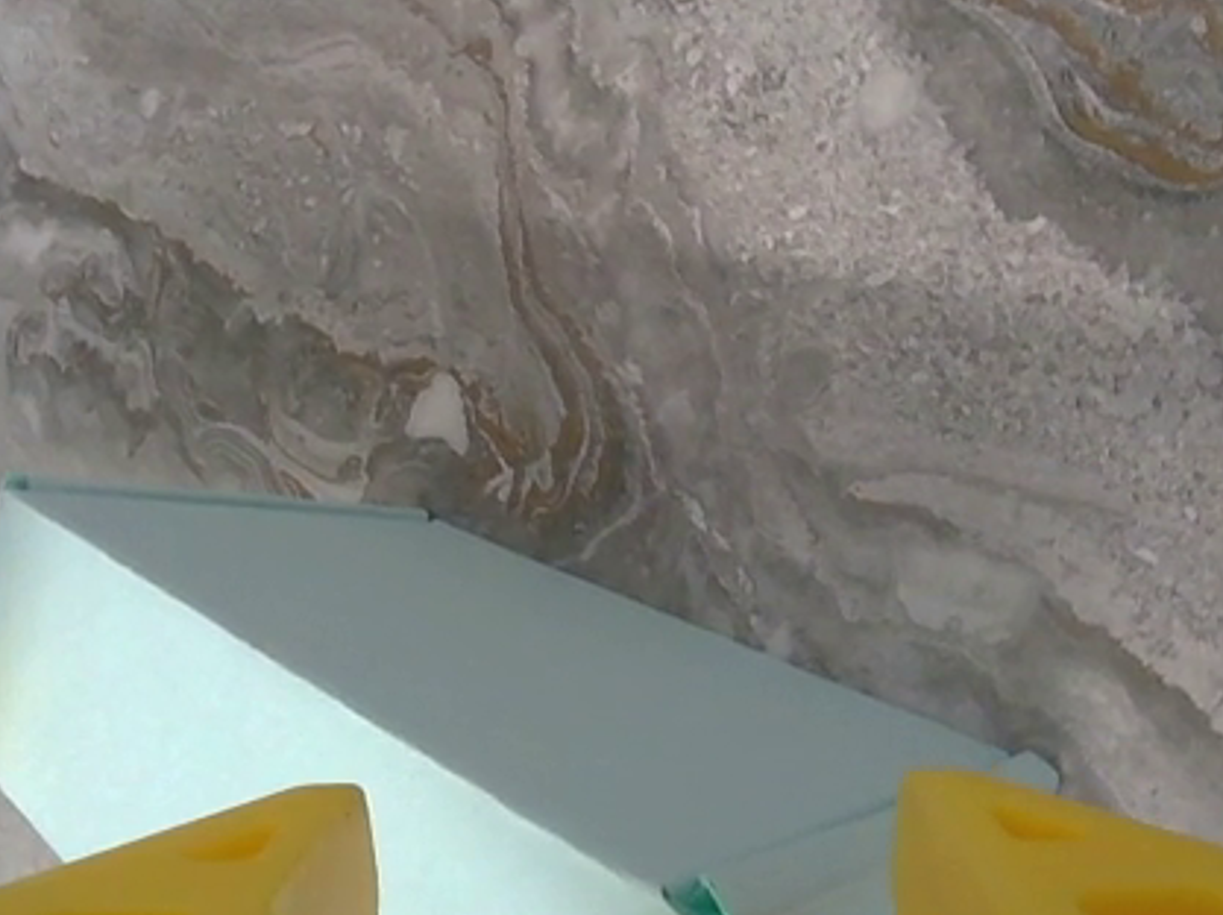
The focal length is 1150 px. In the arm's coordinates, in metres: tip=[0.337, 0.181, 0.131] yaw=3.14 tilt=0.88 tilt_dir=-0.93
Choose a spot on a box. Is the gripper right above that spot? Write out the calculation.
Box: at (412, 693)
Going straight down, the gripper lands at: (1055, 735)
Gap right in the picture ≈ -0.053 m
Gap up in the picture ≈ 0.010 m
Picture right, in the arm's axes = (cos(yaw), sin(yaw)) = (cos(3.14), sin(3.14)) = (-1.000, 0.002)
Picture up, in the arm's axes = (-sin(yaw), cos(yaw)) = (-0.002, -1.000)
Move = gap right × picture right + gap up × picture up = -0.053 × (-1.000, 0.002) + 0.010 × (-0.002, -1.000) = (0.053, -0.010) m
Goal = tip + move = (0.337, 0.181) + (0.053, -0.010) = (0.390, 0.171) m
Length of the move = √(0.053² + (-0.010)²) = 0.054 m
Lined up (within 0.02 m)? 0.054 ≥ 0.02, so no
